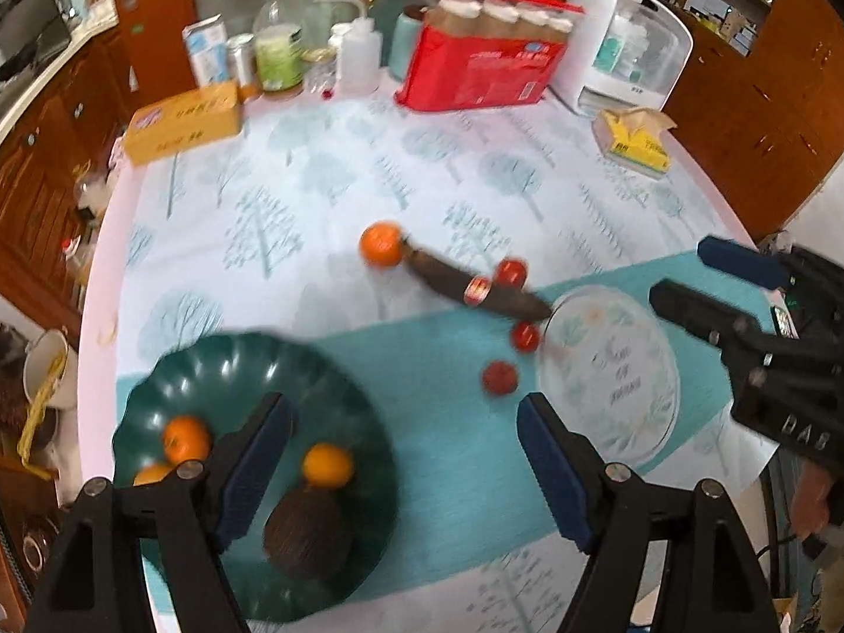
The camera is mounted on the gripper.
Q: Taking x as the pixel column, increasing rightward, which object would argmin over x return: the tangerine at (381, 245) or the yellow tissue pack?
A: the tangerine
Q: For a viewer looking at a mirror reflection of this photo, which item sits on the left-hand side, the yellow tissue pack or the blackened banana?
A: the yellow tissue pack
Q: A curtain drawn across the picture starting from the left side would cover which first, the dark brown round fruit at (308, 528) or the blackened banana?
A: the dark brown round fruit
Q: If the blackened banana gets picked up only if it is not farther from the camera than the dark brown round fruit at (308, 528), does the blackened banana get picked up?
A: no
